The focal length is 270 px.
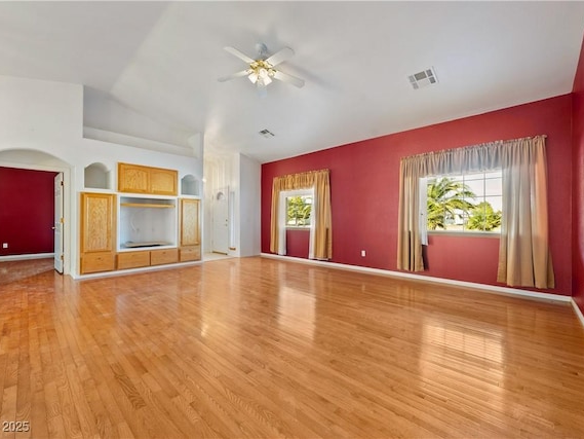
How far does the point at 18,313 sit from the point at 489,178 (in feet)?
21.5

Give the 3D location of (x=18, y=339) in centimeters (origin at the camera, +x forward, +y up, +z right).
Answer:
(253, -109, -248)

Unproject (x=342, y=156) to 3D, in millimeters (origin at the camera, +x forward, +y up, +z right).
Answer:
(6097, 1420, 1147)

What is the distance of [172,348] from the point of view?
7.69 feet

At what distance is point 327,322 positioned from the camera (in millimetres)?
2918

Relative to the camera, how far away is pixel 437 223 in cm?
466

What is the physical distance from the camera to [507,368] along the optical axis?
1973 mm

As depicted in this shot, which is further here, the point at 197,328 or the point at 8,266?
the point at 8,266

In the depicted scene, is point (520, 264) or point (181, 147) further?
point (181, 147)

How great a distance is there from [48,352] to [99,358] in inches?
19.6

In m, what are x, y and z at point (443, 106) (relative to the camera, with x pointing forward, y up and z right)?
(4.13, 1.75, 2.36)

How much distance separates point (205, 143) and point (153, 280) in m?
4.02

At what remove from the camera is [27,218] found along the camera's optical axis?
728 cm

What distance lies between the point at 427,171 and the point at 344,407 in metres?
4.14

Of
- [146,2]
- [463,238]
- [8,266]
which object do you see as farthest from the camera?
[8,266]

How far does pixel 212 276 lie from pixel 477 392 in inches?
178

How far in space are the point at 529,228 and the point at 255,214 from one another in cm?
622

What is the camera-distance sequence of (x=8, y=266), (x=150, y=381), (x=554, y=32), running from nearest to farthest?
(x=150, y=381)
(x=554, y=32)
(x=8, y=266)

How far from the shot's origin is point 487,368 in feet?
6.48

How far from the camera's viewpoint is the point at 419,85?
12.4 feet

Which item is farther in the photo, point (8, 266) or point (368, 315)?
point (8, 266)

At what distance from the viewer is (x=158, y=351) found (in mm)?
2290

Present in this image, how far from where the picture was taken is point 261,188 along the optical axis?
8211mm
